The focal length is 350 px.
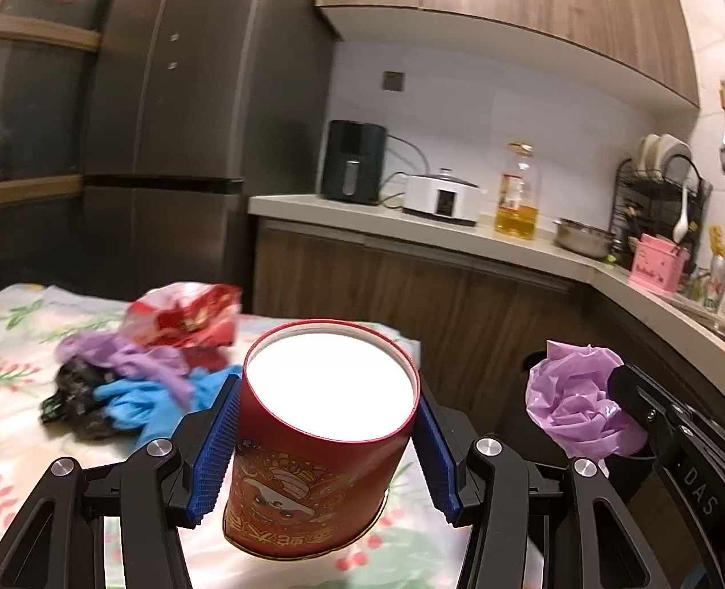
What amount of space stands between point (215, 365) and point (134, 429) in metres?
0.115

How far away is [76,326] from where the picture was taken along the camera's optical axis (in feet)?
1.203

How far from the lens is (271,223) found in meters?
0.966

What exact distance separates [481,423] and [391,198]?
88.6cm

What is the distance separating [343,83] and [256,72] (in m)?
0.656

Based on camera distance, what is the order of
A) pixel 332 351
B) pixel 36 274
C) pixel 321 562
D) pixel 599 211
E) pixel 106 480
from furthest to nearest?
pixel 599 211, pixel 36 274, pixel 321 562, pixel 332 351, pixel 106 480

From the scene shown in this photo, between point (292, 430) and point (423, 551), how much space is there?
21.2cm

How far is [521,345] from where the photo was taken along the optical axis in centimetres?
90.9

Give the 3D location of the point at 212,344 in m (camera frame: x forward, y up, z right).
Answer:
(0.311, -0.048, -0.143)

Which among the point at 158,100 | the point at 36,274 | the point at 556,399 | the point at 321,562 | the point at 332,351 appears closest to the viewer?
the point at 332,351

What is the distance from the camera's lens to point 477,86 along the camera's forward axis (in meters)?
1.212

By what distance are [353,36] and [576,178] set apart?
3.689ft

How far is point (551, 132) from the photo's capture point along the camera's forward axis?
119.8cm

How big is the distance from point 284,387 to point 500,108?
1.511 meters

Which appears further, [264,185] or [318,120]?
[318,120]

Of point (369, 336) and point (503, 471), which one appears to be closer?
point (503, 471)

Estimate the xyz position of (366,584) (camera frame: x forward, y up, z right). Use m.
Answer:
(0.174, -0.194, 0.009)

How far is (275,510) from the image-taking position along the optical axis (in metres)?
0.092

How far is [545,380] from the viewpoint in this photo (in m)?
0.165

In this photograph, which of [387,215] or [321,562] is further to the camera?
[387,215]

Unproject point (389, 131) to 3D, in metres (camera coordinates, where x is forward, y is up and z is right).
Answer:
(1.334, 0.675, 0.123)

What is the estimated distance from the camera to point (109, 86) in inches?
31.27

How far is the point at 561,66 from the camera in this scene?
3.274 ft
